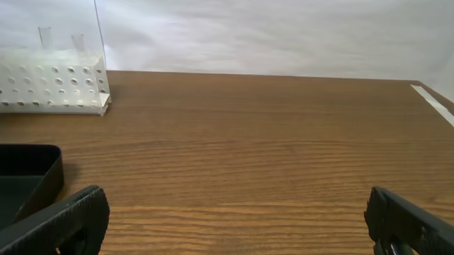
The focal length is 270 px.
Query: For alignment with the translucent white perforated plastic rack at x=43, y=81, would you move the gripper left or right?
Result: left
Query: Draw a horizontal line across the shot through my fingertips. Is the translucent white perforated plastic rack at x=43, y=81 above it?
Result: yes
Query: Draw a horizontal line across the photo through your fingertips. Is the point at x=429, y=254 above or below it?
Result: below
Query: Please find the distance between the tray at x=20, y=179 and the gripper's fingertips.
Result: 33.5 centimetres
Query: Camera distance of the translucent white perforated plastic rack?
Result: 40.5 centimetres
